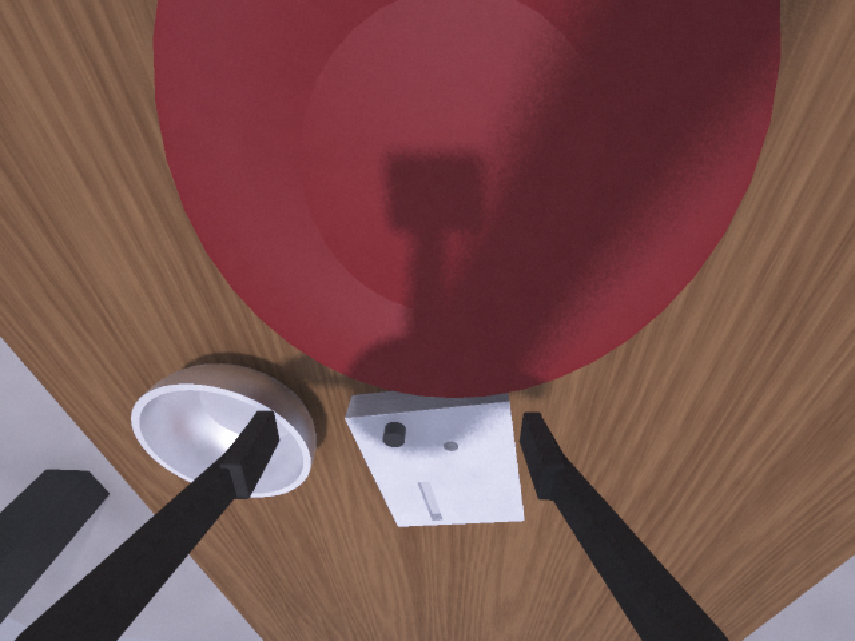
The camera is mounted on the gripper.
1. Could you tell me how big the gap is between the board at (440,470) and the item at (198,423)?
20 millimetres
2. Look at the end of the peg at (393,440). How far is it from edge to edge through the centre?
13 millimetres
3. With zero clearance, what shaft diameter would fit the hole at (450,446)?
10 millimetres
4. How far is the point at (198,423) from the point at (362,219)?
191 millimetres
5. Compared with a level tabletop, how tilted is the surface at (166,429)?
75 degrees
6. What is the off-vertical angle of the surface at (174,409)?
33 degrees
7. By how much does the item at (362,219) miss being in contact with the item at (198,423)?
31 millimetres
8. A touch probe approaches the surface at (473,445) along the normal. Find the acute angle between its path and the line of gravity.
0 degrees
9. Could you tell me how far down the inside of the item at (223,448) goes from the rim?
32 millimetres
